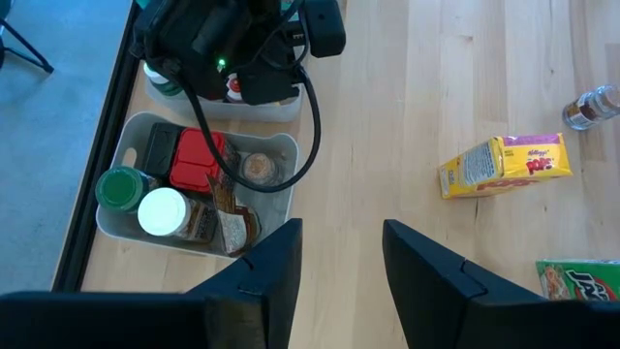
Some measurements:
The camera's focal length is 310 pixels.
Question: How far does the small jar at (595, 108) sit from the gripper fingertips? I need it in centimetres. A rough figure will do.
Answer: 45 cm.

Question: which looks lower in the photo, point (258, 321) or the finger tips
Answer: Point (258, 321).

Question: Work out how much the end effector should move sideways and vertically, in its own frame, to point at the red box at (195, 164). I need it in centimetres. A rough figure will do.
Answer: Left by 13 cm, then down by 4 cm.

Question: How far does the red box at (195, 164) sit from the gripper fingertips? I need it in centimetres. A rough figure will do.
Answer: 26 cm.

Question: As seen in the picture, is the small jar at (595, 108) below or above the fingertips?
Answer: Above.

